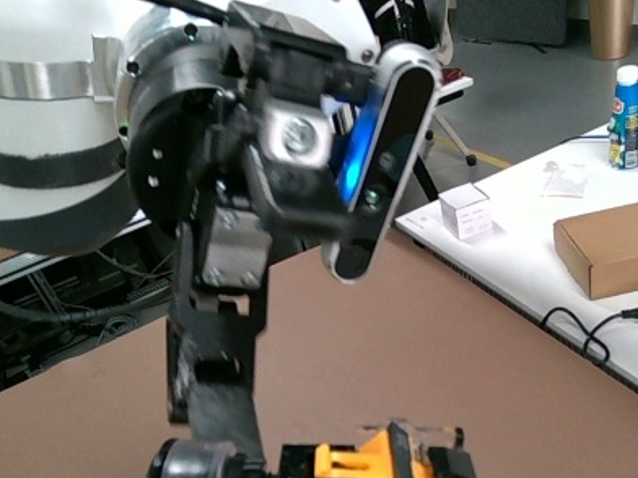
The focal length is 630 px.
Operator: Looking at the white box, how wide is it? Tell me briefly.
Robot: Side to side, the width of the white box is about 0.10 metres.
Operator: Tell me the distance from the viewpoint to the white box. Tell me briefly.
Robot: The depth of the white box is 1.27 metres.
